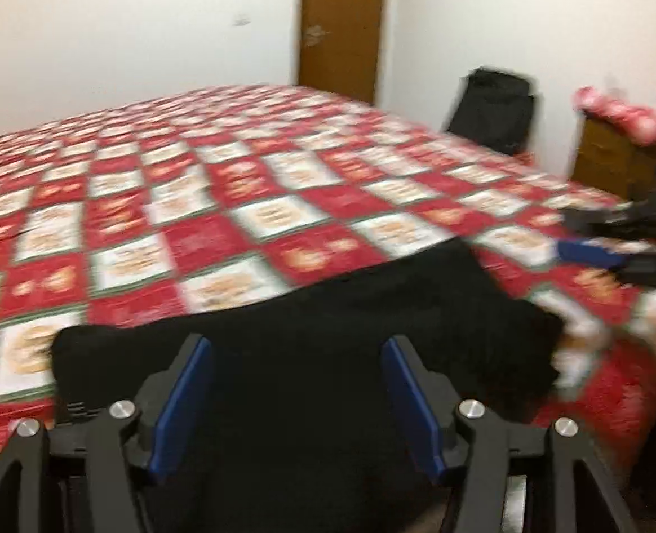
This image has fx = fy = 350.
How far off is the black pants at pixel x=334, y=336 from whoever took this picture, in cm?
approximately 20 cm
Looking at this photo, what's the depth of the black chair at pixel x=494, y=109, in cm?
approximately 187 cm
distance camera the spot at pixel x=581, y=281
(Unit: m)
approximately 0.27 m
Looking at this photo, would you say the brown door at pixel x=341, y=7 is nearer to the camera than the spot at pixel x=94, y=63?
no
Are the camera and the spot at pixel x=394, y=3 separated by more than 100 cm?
yes
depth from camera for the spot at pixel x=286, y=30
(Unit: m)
approximately 2.08 m
